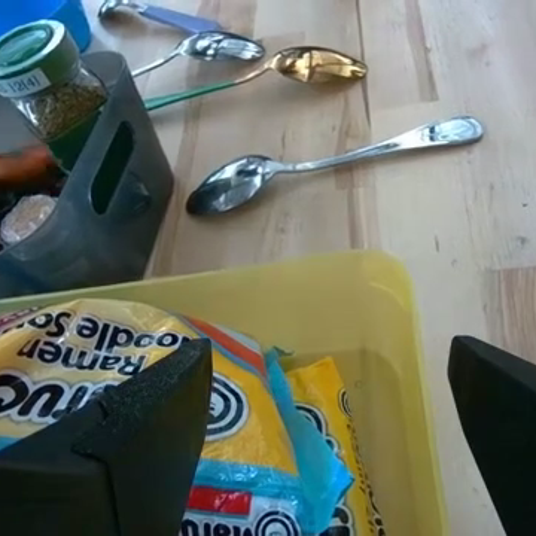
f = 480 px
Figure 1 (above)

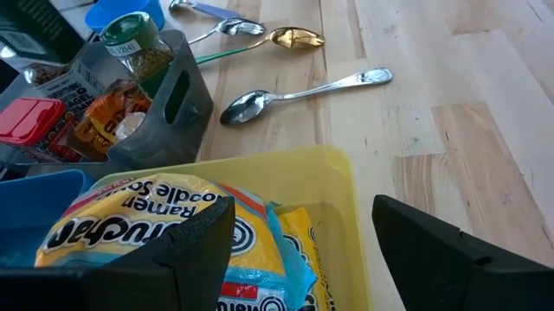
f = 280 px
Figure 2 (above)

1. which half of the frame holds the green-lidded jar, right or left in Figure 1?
Left.
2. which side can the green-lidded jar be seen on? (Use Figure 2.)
Left.
